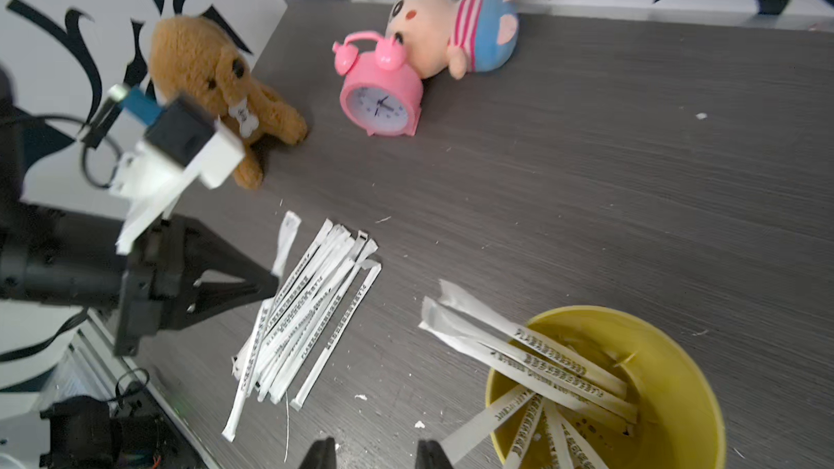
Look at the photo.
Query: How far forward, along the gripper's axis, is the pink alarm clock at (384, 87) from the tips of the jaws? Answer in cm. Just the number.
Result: 39.2
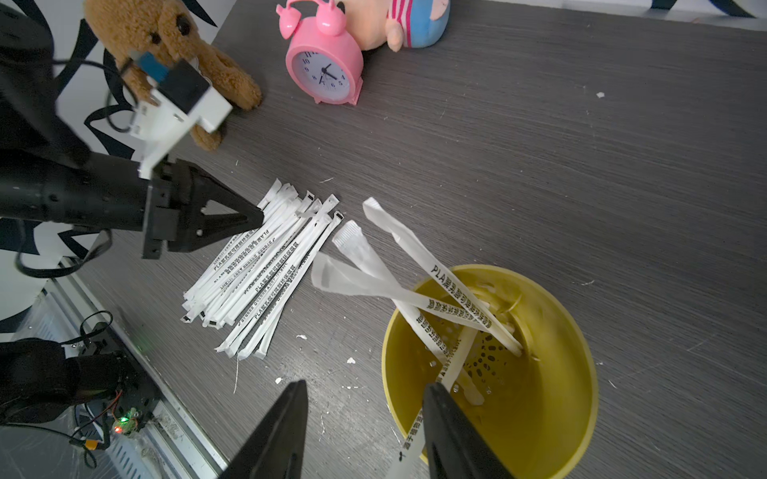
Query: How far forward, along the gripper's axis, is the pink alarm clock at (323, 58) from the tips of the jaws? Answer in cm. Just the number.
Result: 36.0
